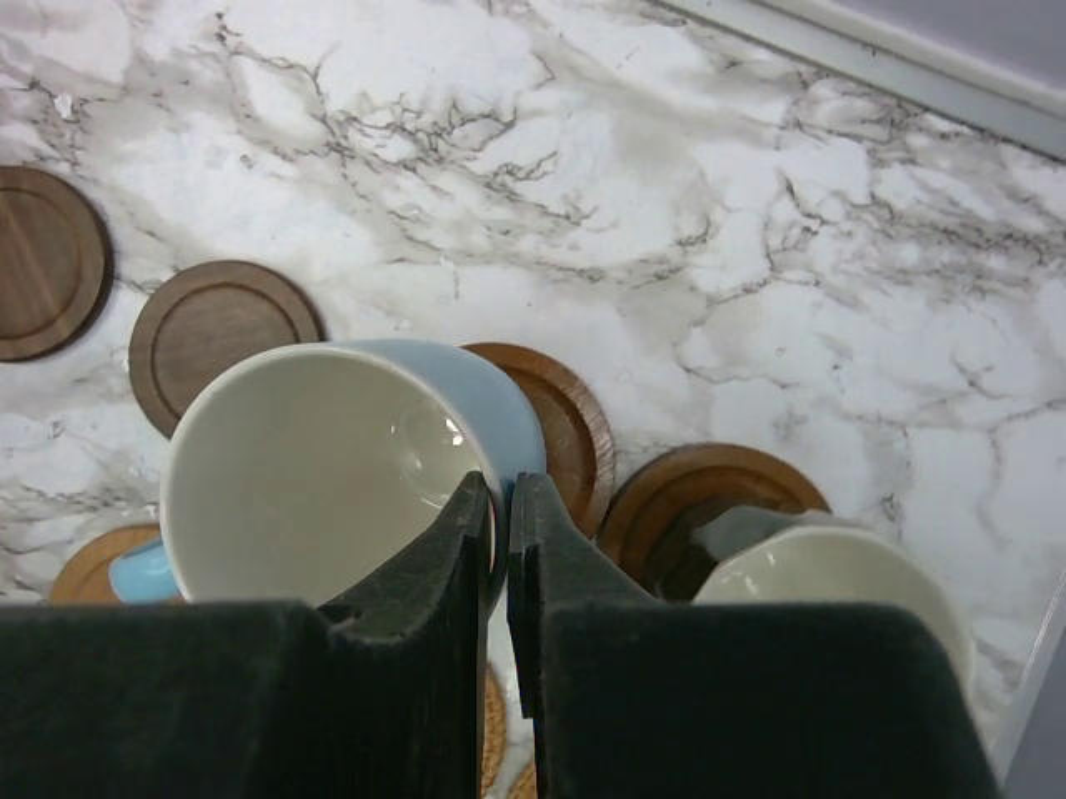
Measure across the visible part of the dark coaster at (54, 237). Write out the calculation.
Physical size ~ 7.9 cm
Edges: (55, 177), (55, 348)
Size in the image = 348 - 177 = 171 px
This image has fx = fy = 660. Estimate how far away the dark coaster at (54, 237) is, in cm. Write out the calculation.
Distance = focal length * physical size / size in the image = 660 * 7.9 / 171 = 30.5 cm
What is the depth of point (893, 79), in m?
0.30
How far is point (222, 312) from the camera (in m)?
0.29
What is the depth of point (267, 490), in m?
0.17
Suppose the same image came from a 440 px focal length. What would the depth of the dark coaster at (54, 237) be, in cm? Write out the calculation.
Distance = focal length * physical size / size in the image = 440 * 7.9 / 171 = 20.3 cm
